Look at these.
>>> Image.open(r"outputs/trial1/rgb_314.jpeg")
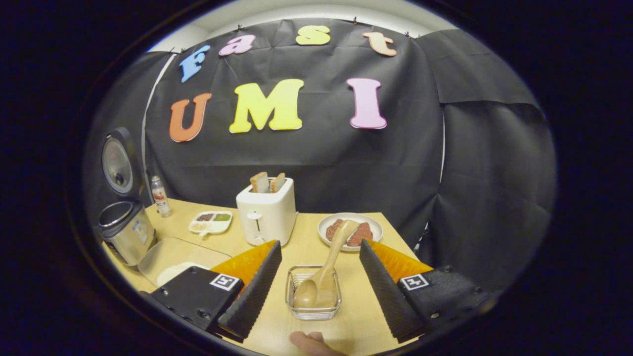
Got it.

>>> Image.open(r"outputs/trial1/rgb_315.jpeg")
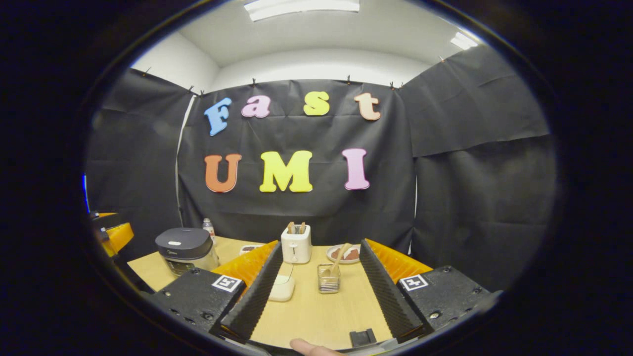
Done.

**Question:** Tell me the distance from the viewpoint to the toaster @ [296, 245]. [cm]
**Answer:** 63.8 centimeters

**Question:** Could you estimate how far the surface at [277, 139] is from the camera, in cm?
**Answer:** 108.1 centimeters

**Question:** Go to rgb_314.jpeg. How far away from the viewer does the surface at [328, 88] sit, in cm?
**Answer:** 63.1 centimeters

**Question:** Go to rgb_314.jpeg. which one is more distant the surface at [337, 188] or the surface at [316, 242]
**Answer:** the surface at [337, 188]

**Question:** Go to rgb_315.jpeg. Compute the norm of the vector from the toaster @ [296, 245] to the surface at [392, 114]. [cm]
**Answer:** 125.8 centimeters

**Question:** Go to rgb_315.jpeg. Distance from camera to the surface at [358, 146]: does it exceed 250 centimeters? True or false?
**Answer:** false

